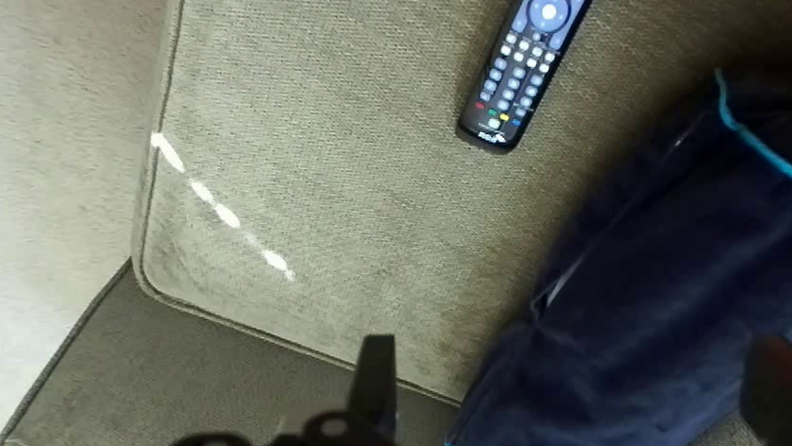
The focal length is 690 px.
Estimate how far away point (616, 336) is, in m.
0.473
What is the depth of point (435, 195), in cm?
57.2
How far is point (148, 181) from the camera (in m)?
0.609
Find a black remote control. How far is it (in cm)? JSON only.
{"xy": [520, 65], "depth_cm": 48.4}
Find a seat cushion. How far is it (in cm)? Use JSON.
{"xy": [336, 226], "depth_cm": 60.3}
